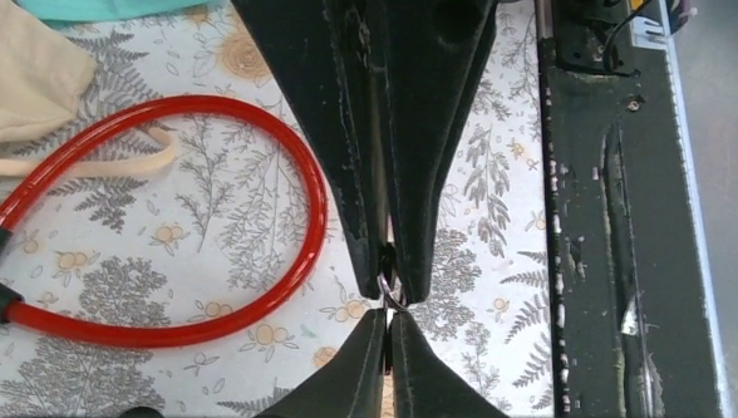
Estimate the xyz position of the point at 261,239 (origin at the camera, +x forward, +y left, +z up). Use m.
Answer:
(0.369, 0.072, -0.021)

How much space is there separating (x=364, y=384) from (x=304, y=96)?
0.178 feet

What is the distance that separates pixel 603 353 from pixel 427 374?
0.324 meters

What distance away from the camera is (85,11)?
413 millimetres

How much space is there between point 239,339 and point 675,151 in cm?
37.9

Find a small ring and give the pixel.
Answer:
[389,290]

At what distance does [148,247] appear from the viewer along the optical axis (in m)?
0.357

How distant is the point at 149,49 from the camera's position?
41.6 cm

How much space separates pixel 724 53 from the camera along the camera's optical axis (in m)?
0.497

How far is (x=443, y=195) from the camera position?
1.319 feet

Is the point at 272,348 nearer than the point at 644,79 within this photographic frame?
Yes

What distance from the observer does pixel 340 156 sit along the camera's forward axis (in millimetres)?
113

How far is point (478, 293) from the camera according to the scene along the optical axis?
37.5 cm

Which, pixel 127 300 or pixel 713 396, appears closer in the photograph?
pixel 127 300

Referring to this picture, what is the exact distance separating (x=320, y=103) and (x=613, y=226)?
14.41 inches

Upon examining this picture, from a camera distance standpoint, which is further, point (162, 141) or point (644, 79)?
point (644, 79)

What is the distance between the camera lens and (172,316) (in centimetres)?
34.2

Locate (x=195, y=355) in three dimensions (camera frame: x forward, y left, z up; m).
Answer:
(0.334, 0.108, -0.091)
